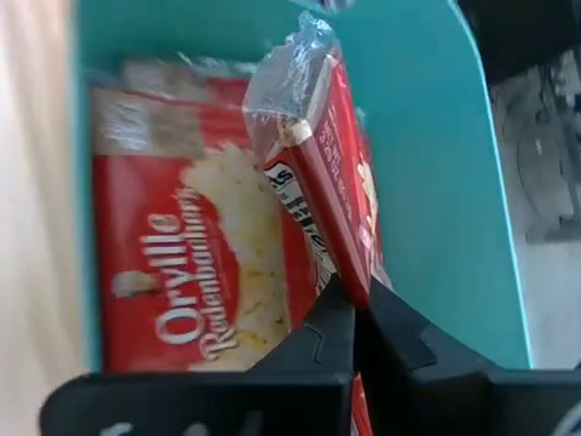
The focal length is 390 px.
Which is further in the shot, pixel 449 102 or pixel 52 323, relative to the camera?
pixel 449 102

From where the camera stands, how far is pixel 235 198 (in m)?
0.177

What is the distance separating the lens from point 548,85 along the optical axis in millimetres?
2084

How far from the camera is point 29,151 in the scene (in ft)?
0.608

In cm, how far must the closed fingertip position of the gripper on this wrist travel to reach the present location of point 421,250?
13.2

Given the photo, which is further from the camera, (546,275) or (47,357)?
(546,275)

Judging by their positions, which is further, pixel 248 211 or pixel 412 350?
pixel 248 211

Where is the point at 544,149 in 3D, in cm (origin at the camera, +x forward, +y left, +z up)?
(237.7, -161.2, 43.5)

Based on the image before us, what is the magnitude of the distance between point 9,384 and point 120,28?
0.149 m

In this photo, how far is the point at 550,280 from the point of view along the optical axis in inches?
89.04

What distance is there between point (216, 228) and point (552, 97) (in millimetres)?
2561

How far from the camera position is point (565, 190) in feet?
7.998

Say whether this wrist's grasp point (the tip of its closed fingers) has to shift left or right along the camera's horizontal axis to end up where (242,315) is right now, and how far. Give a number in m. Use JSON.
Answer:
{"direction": "left", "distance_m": 0.039}

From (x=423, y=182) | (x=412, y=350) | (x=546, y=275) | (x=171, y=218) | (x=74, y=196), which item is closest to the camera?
(x=412, y=350)

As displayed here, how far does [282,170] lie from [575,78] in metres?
2.551

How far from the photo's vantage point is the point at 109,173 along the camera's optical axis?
147mm

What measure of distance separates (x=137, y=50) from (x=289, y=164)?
133 mm

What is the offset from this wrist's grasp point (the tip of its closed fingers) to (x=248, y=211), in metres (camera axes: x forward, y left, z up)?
(0.072, 0.037, 0.022)

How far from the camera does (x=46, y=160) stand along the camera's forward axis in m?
0.189

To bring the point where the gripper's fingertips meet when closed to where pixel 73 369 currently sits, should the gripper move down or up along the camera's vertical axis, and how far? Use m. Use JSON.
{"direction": "down", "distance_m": 0.049}

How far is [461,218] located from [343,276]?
0.483 ft

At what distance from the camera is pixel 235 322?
171 mm

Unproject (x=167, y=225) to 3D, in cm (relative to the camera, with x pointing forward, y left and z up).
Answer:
(15.9, 4.8, -0.3)

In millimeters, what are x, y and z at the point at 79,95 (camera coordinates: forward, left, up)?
(131, 67, 39)

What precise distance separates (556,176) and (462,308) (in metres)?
2.746

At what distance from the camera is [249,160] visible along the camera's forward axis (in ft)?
0.604

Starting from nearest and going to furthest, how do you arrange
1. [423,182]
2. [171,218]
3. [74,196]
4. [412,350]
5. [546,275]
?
[412,350]
[171,218]
[74,196]
[423,182]
[546,275]
